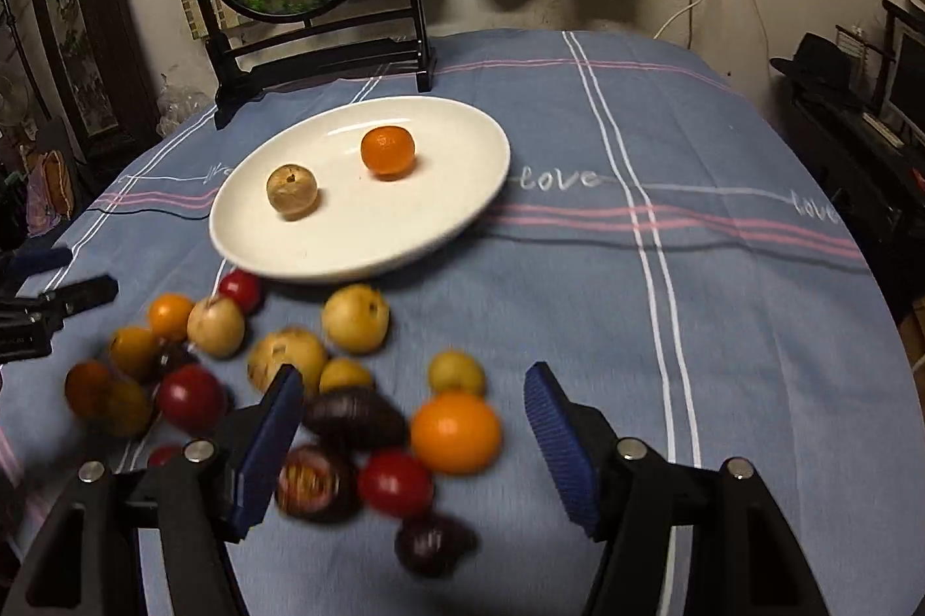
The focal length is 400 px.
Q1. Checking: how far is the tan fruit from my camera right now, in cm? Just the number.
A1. 31.5

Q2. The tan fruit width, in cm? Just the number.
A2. 4.3

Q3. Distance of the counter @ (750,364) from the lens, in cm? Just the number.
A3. 16.4

